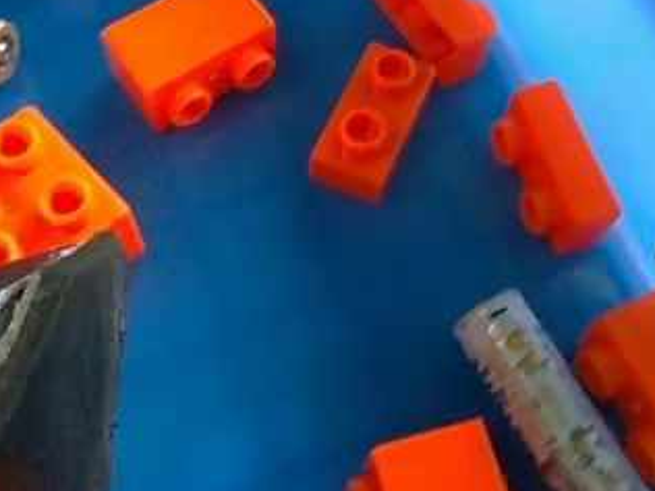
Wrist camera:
Who's farther from the camera here, the spot at pixel <508, 48> or the spot at pixel <496, 419>?
the spot at pixel <508, 48>

From this vantage point, how far off is the spot at pixel <197, 378>? Roughly is fine. Don't use digits.
fifteen centimetres

Depth order question: does the spot at pixel <653, 458> come after the spot at pixel <21, 104> going away from the camera?
no

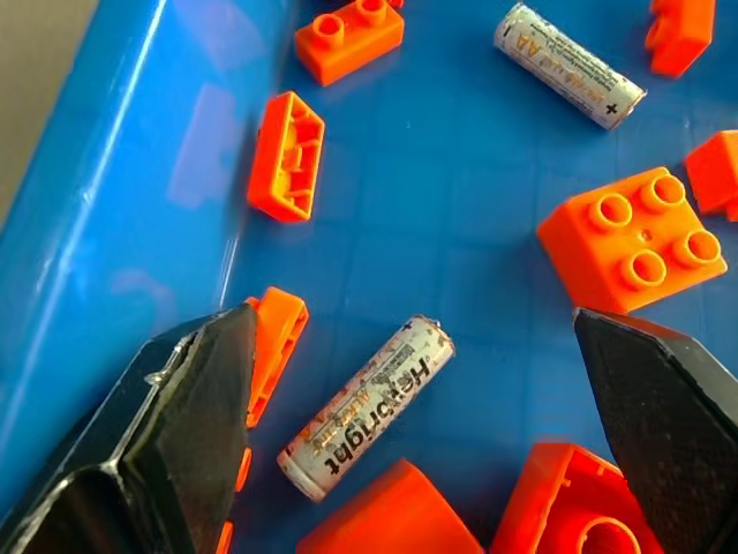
Who's farther from the camera here, the spot at pixel <181, 351> or the spot at pixel <341, 306>?
the spot at pixel <341, 306>

From this vantage point, how far off is the spot at pixel <301, 301>? Roughly is fine. Don't use digits.
eleven centimetres

Depth order question: does the spot at pixel <334, 454> come after the spot at pixel <460, 276> going away from the camera?
no

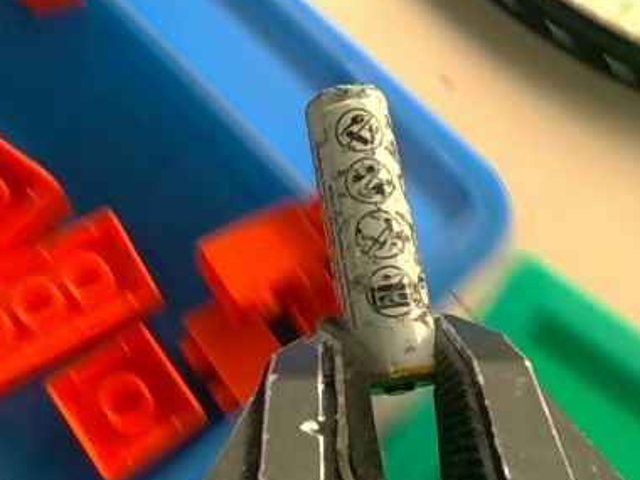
Who's farther from the camera here, the spot at pixel <9, 184> or the spot at pixel <256, 458>?
the spot at pixel <9, 184>

From this vantage point, how far off is the spot at pixel <255, 462>? Roughly is fine. Don't use digits.
six centimetres

Depth order question: does the spot at pixel <10, 36> come after the spot at pixel <423, 117> going away from the camera?
yes

